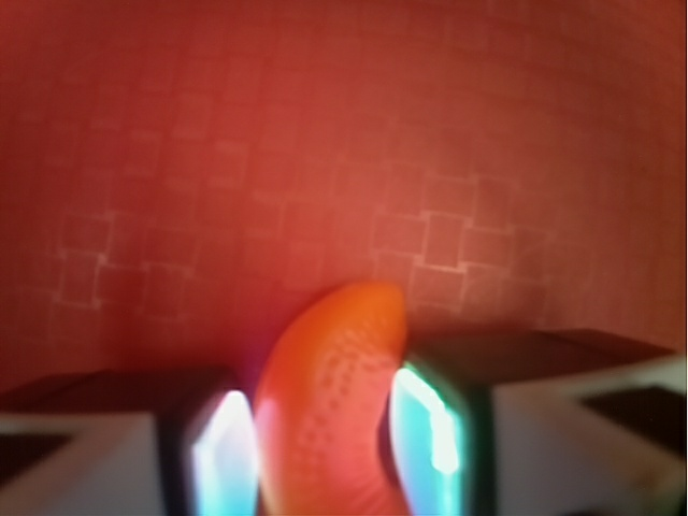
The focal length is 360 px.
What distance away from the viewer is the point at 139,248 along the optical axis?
6.3 cm

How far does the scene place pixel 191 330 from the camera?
63 mm

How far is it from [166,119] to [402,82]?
0.05 metres

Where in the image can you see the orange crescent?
(328, 402)

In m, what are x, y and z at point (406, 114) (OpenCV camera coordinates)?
(0.015, -0.028, 0.067)

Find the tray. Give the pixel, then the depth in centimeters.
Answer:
[324, 140], 6.6 centimeters

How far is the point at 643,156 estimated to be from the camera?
0.07m

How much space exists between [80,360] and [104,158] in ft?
0.12

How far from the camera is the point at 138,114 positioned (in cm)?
6.4

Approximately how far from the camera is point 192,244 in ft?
0.21

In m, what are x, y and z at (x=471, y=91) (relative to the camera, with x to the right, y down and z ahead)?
(0.029, -0.034, 0.068)

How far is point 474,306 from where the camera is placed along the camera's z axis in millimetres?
66

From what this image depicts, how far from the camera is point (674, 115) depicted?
0.233ft

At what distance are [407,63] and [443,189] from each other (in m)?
0.03

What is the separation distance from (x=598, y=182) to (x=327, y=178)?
0.06 meters

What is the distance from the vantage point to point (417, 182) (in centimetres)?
6.6
